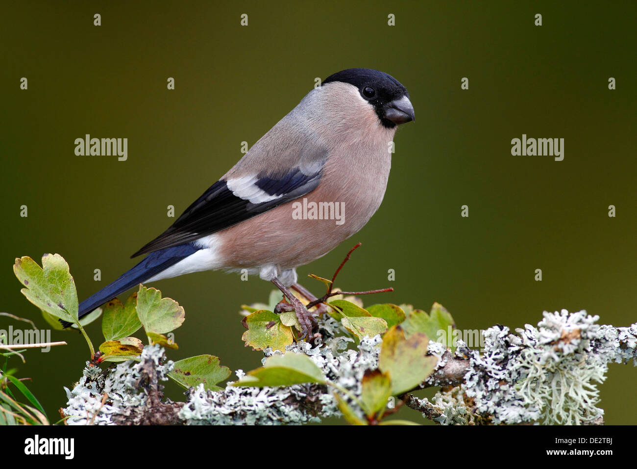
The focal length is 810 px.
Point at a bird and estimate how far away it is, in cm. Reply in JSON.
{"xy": [284, 186], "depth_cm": 28.9}
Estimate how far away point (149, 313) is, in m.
0.198
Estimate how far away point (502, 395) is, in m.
0.194
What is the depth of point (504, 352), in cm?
19.6
